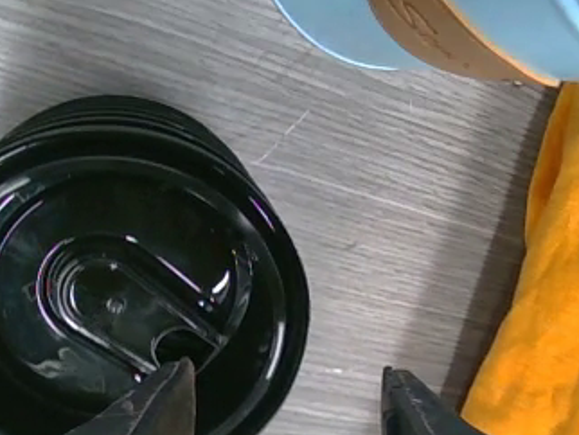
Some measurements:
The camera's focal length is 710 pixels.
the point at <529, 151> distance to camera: 0.292 m.
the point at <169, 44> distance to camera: 0.235 m.
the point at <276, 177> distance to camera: 0.257 m.
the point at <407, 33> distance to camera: 0.180 m.
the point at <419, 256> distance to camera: 0.285 m.
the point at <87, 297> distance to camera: 0.167 m.
